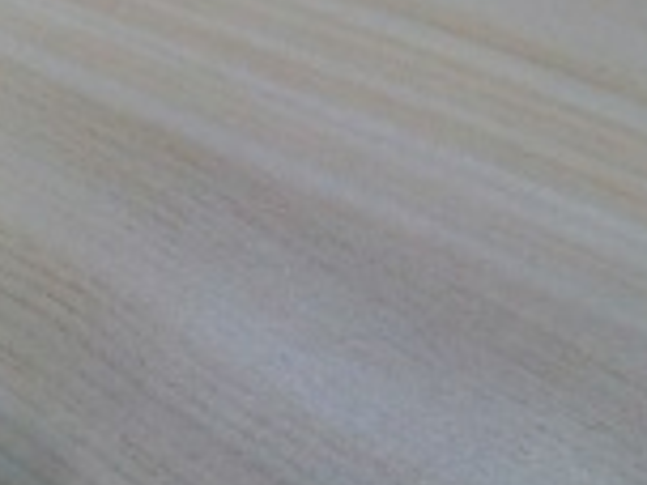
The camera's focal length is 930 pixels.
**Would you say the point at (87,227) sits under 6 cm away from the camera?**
no

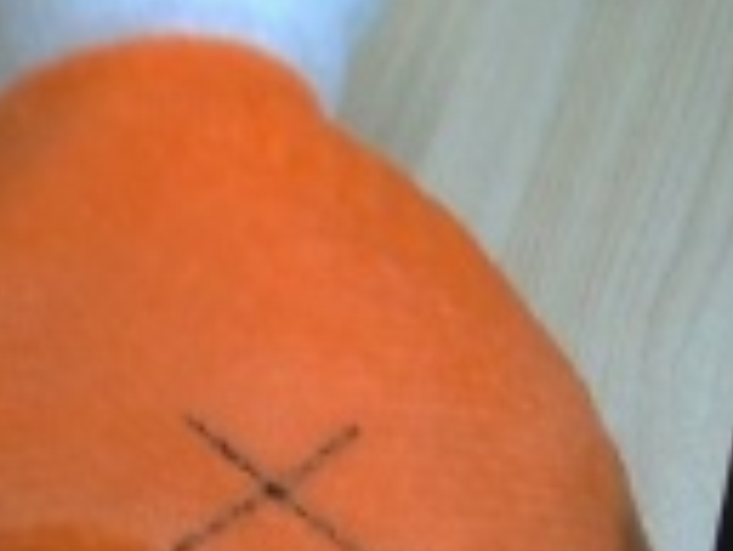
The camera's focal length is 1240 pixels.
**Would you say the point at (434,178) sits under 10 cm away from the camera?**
no

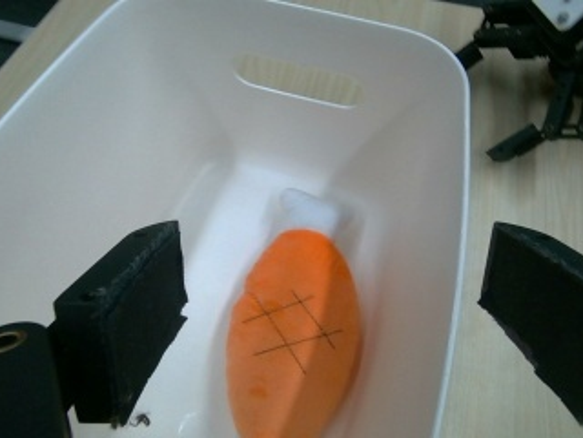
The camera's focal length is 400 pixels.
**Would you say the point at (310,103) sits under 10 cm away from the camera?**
no

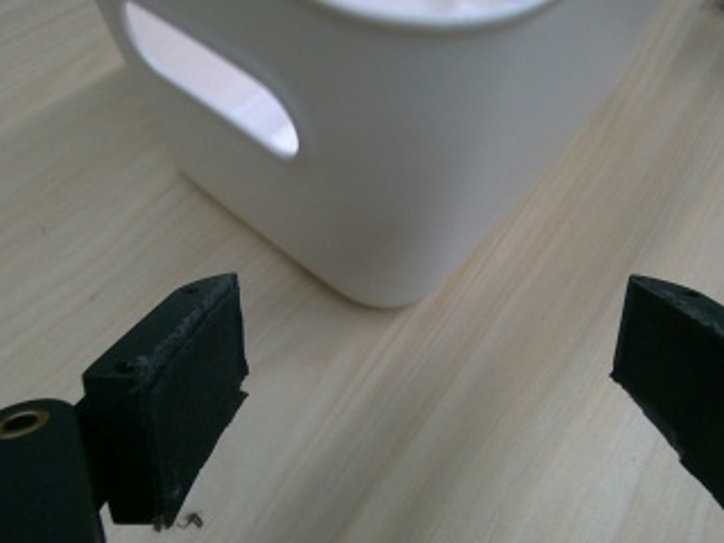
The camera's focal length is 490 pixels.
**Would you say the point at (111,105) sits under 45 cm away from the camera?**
yes

